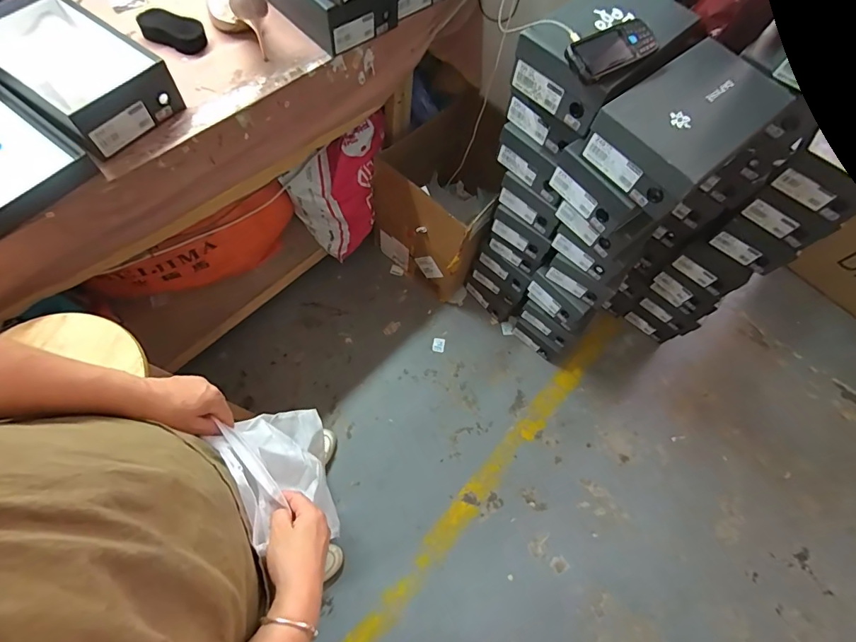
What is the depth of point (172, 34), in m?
0.83
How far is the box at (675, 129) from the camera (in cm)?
71.4
